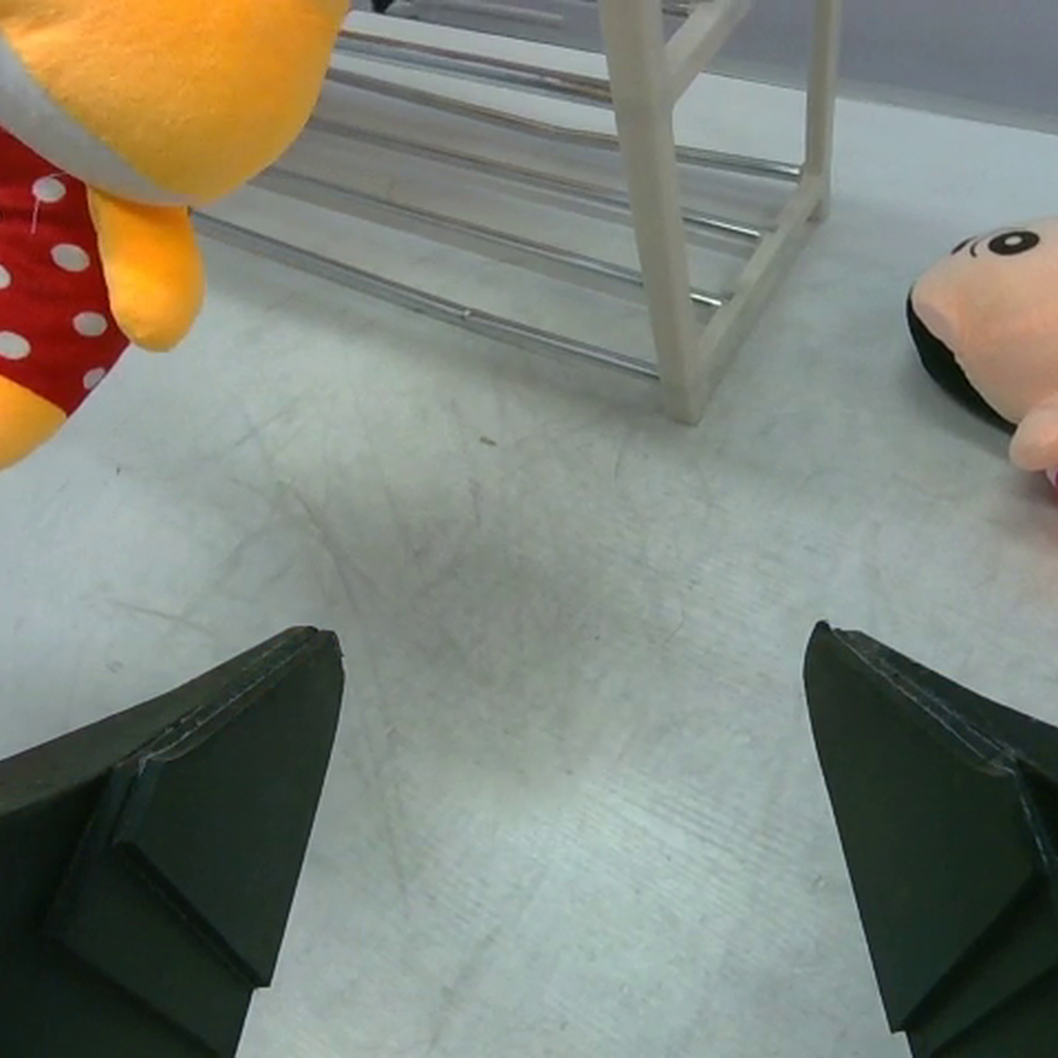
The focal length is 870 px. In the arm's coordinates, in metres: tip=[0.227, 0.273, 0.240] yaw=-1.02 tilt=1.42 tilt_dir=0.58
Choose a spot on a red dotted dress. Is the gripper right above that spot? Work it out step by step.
Red dotted dress: at (12, 298)
Going straight down, the gripper lands at: (684, 880)
Gap right in the image ≈ -0.147 m
Gap up in the image ≈ 0.108 m
Image right, in the arm's axes = (cos(yaw), sin(yaw)) = (cos(-1.02), sin(-1.02)) = (0.523, -0.852)
Image up, in the arm's axes = (-sin(yaw), cos(yaw)) = (0.852, 0.523)
Move = gap right × image right + gap up × image up = -0.147 × (0.523, -0.852) + 0.108 × (0.852, 0.523) = (0.015, 0.182) m
Goal = tip + move = (0.227, 0.273) + (0.015, 0.182) = (0.242, 0.455) m
Distance to move = √(0.015² + 0.182²) = 0.183 m
Lined up (within 0.02 m)? 0.183 ≥ 0.02, so no
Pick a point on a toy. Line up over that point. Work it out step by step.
Toy: at (1050, 325)
Going straight down, the gripper lands at: (684, 880)
Gap right in the image ≈ 0.176 m
Gap up in the image ≈ 0.204 m
Image right, in the arm's axes = (cos(yaw), sin(yaw)) = (cos(-1.02), sin(-1.02)) = (0.523, -0.852)
Image up, in the arm's axes = (-sin(yaw), cos(yaw)) = (0.852, 0.523)
Move = gap right × image right + gap up × image up = 0.176 × (0.523, -0.852) + 0.204 × (0.852, 0.523) = (0.266, -0.043) m
Goal = tip + move = (0.227, 0.273) + (0.266, -0.043) = (0.493, 0.230) m
Distance to move = √(0.266² + (-0.043)²) = 0.269 m
Already lined up (within 0.02 m)? 0.269 ≥ 0.02, so no
